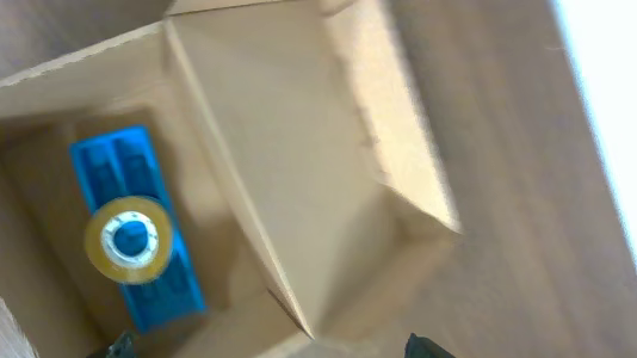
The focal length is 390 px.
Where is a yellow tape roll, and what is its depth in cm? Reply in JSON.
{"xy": [135, 267], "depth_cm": 26.0}
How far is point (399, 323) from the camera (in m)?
0.367
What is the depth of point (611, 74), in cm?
36.0
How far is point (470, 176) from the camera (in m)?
0.373
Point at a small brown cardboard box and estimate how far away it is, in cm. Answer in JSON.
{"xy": [261, 84], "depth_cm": 24.1}
